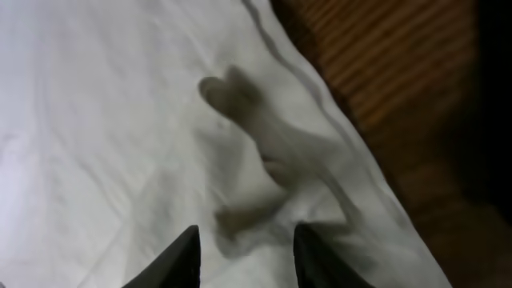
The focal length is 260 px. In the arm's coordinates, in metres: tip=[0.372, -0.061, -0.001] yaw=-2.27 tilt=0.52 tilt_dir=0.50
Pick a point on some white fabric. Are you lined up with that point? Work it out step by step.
White fabric: at (130, 165)
Going straight down, the gripper lands at: (266, 224)
Error right in the picture ~ -0.083 m
Error up in the picture ~ 0.010 m
Picture right, in the arm's axes = (cos(yaw), sin(yaw)) = (cos(-2.27), sin(-2.27)) = (-0.644, -0.765)
Picture up, in the arm's axes = (-sin(yaw), cos(yaw)) = (0.765, -0.644)
Move = error right * picture right + error up * picture up = -0.083 * (-0.644, -0.765) + 0.010 * (0.765, -0.644) = (0.061, 0.057) m
Target = tip + move = (0.372, -0.061) + (0.061, 0.057) = (0.433, -0.004) m
Distance to move = sqrt(0.061**2 + 0.057**2) = 0.083 m
Lined up (within 0.02 m)? 0.083 >= 0.02, so no
